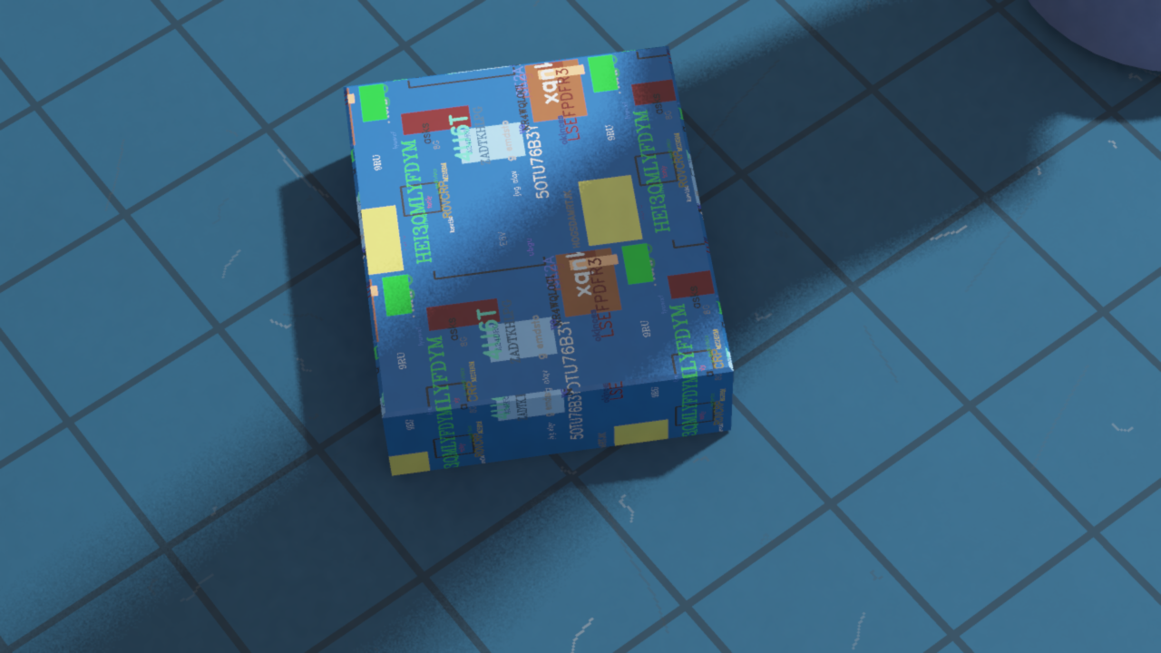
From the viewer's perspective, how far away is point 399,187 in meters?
0.614

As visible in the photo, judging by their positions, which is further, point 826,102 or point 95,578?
point 826,102

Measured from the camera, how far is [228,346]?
2.047ft

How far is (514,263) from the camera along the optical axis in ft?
1.976

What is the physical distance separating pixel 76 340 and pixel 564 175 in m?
0.117

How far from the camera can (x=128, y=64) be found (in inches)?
26.28

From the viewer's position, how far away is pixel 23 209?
25.42 inches

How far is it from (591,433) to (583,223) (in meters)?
0.046

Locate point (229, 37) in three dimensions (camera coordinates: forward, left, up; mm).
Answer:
(671, 85, 70)

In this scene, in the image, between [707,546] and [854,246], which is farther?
[854,246]

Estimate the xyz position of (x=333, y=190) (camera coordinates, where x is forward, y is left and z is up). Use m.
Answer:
(0.646, 0.058, 0.032)

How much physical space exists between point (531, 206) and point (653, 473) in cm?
6.5

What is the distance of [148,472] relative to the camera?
1.992 feet

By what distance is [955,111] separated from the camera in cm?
65.4

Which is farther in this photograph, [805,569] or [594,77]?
[594,77]

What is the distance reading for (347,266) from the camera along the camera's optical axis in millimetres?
635

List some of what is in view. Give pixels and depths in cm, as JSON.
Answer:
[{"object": "box", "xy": [536, 261], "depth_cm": 60.3}]

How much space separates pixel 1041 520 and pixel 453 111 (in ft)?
0.521
